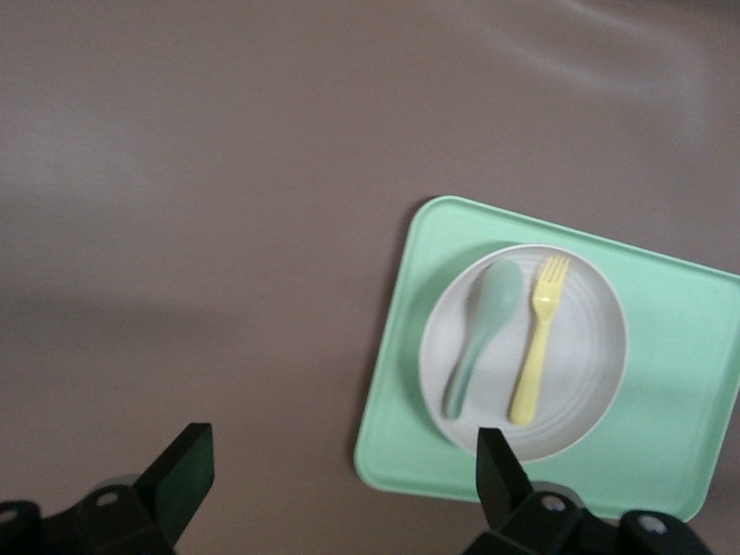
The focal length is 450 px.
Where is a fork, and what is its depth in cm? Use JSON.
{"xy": [548, 288], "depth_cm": 39.6}
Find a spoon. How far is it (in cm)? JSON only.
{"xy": [502, 283], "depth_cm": 38.5}
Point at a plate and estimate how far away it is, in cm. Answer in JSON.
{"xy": [586, 349], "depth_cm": 41.6}
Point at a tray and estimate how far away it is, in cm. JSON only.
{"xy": [649, 457], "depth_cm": 45.6}
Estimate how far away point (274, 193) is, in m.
0.360
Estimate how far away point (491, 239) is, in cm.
39.5
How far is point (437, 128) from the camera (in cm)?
37.9
